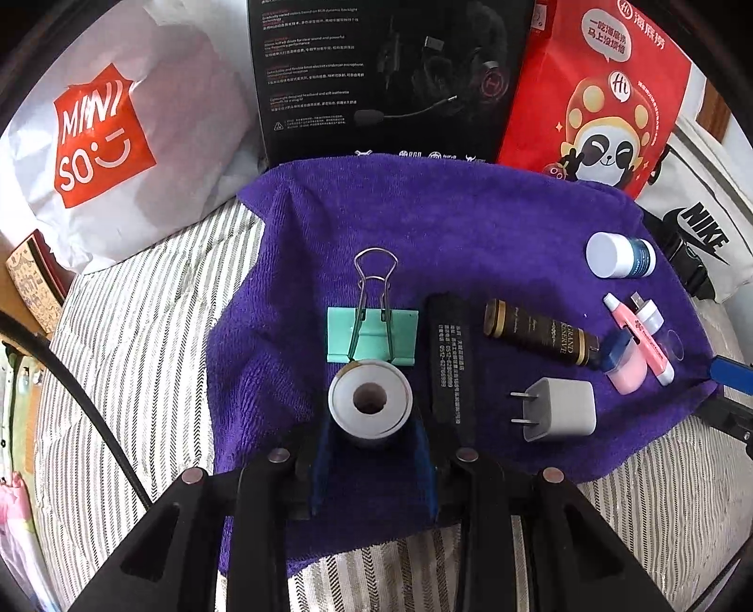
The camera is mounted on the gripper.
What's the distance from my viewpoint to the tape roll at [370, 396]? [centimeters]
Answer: Looks like 10.6 cm.
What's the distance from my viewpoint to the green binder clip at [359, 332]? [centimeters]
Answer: Looks like 12.9 cm.
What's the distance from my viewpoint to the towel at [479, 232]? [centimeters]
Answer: Looks like 18.5 cm.
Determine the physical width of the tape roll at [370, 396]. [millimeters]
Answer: I'd say 30 mm.
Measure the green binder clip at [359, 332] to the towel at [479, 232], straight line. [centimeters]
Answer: Just about 12.1 cm.
